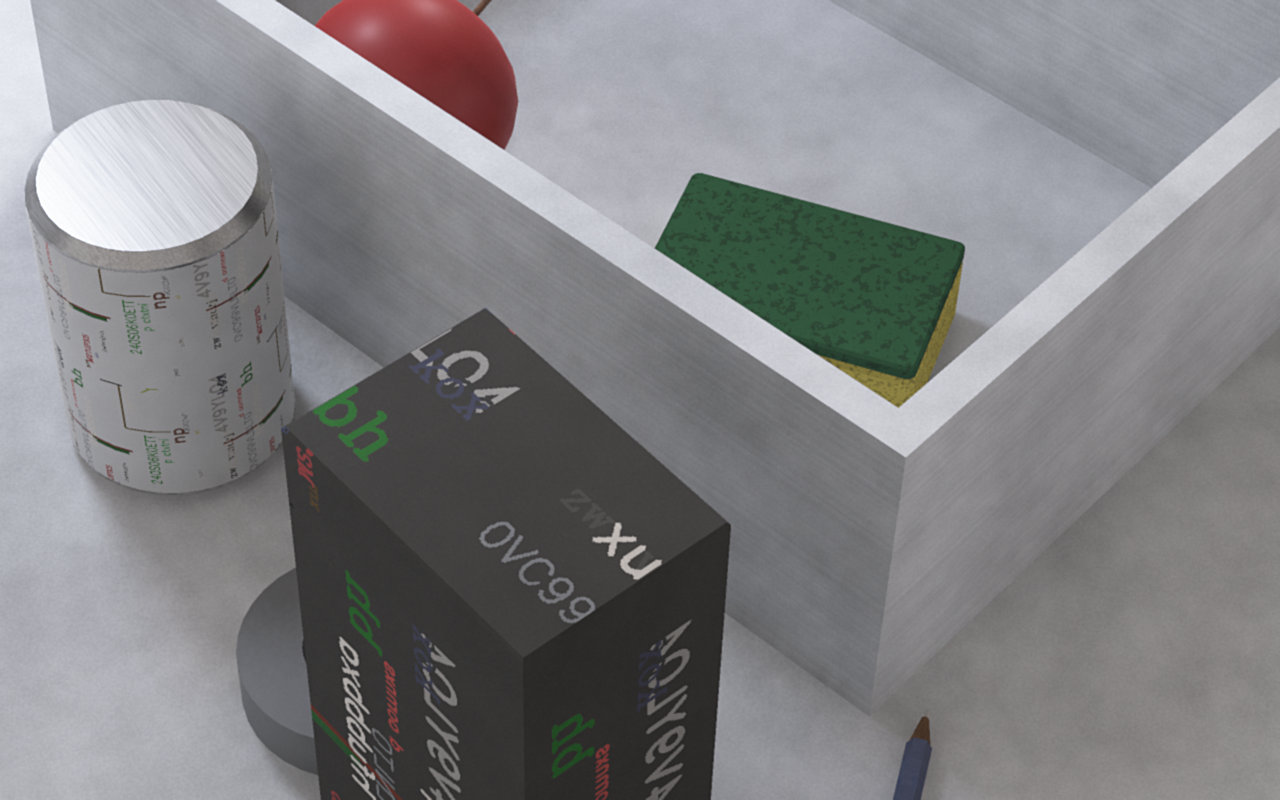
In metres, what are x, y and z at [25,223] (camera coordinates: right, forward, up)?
(-0.215, 0.992, 0.062)

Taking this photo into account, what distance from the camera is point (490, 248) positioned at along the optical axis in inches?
33.84

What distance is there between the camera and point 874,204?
39.54 inches

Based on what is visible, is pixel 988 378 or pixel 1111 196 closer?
pixel 988 378

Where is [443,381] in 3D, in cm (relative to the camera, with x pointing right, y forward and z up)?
(-4.9, 70.3, 0.5)

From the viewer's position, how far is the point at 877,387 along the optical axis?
36.08 inches

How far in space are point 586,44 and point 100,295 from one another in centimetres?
27.8

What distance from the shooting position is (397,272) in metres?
0.908

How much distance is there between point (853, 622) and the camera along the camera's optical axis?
835 millimetres

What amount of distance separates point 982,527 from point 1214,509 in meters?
0.109

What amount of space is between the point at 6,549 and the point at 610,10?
0.324 m

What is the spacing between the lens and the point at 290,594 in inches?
33.91

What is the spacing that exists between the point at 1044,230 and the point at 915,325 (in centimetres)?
10.2

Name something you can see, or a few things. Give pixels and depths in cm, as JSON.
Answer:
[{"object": "sponge", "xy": [824, 278], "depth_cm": 93.2}]

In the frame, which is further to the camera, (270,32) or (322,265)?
(322,265)

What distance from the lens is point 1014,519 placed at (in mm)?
866

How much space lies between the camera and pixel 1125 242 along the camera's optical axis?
32.59 inches

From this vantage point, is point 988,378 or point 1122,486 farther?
point 1122,486
